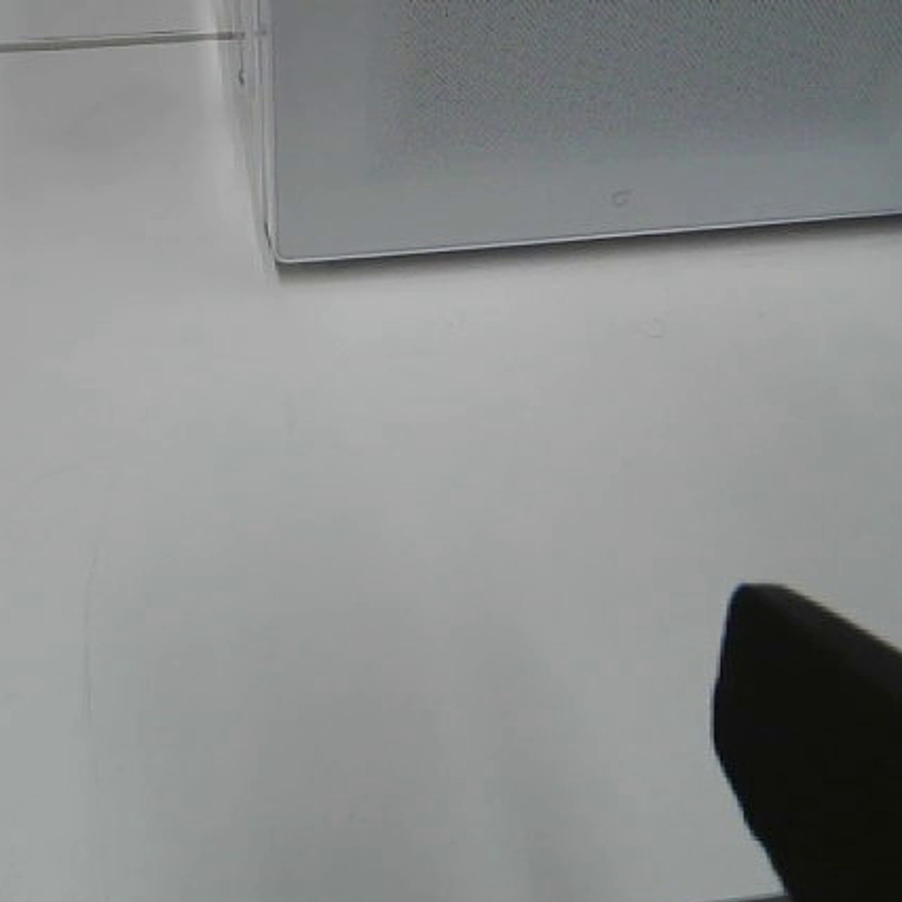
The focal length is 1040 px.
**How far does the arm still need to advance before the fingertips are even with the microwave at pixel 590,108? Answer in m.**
0.400

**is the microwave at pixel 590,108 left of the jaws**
no

